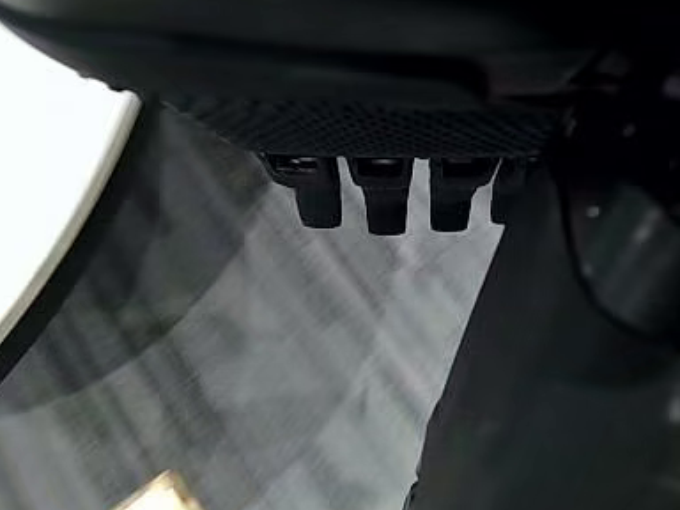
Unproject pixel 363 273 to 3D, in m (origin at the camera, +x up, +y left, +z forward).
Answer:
(-0.025, -0.033, 0.688)

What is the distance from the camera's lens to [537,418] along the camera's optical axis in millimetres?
59

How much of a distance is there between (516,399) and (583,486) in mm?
13

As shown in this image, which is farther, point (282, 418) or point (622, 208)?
point (282, 418)

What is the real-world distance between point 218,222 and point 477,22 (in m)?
0.734

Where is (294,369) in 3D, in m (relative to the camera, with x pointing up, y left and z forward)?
(-0.144, 0.054, 0.681)

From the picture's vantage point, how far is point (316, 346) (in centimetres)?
68.1

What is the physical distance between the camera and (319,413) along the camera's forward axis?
658 millimetres

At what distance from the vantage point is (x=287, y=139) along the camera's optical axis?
8.7 cm

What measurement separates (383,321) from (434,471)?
591 millimetres

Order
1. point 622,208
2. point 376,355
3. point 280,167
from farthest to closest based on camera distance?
point 376,355, point 280,167, point 622,208

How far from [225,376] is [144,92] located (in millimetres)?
666

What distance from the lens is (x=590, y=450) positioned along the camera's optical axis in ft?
0.187

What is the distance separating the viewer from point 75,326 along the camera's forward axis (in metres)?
0.782

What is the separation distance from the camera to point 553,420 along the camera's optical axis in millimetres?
58

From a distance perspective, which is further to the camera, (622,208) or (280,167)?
(280,167)

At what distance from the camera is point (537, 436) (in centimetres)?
6.0

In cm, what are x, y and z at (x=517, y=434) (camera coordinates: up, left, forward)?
(-2.2, -2.2, 6.2)

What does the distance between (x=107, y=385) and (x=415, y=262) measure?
0.434 m

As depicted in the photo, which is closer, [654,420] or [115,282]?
[654,420]

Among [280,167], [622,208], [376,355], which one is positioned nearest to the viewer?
[622,208]

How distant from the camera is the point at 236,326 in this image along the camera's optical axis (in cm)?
71.8

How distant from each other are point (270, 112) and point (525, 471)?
5.7 cm
